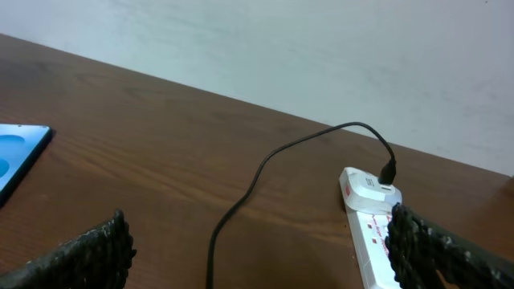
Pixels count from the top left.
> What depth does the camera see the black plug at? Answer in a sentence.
The camera's distance to the black plug comes out to 13.3 inches.
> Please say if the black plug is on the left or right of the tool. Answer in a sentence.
Compared with the jaws, the black plug is off to the right.
